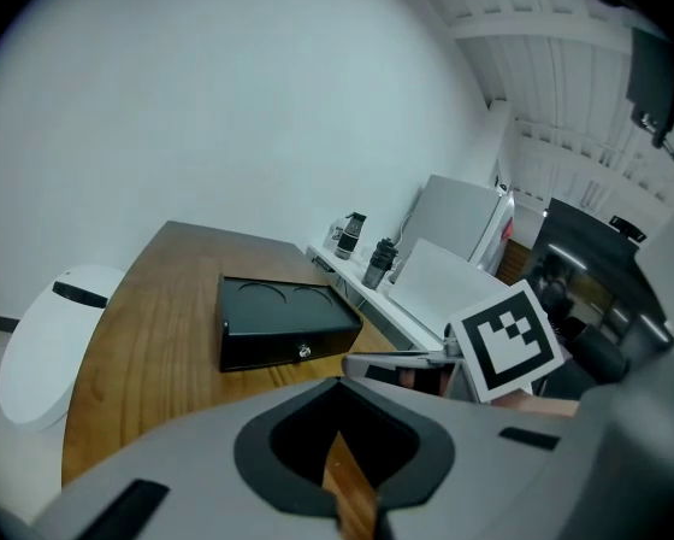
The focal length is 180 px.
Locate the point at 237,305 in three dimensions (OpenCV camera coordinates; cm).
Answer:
(-14.7, 5.1, 24.5)

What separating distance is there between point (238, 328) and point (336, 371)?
7.34 inches

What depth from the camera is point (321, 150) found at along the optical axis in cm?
79.0

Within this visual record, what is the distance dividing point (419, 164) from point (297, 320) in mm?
1322

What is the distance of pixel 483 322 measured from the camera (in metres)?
0.101

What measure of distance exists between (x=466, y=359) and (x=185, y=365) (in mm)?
310

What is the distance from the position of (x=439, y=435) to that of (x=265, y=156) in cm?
90.1

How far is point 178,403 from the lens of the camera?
13.7 centimetres

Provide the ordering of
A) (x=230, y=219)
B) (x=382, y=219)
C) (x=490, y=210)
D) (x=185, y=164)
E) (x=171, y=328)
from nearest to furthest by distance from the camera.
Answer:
1. (x=171, y=328)
2. (x=185, y=164)
3. (x=230, y=219)
4. (x=490, y=210)
5. (x=382, y=219)

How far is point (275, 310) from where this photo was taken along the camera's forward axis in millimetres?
274

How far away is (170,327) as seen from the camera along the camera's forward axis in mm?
220

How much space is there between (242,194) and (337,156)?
0.487m

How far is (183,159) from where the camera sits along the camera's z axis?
0.519 metres

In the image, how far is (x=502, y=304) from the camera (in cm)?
9.8

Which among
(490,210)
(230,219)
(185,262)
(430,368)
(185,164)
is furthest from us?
(490,210)

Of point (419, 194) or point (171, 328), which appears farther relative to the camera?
point (419, 194)

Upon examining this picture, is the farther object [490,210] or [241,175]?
[490,210]

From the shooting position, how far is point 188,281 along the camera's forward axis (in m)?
0.337

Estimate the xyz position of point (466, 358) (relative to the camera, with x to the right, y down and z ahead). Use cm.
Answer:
(8.5, 5.6, 9.7)

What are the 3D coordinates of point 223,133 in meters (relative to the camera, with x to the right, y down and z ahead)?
(-0.429, -0.537, 0.554)

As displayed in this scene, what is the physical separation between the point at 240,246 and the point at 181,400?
57.7 centimetres

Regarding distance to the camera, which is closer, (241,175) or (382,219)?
(241,175)

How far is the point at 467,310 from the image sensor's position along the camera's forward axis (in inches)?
4.33
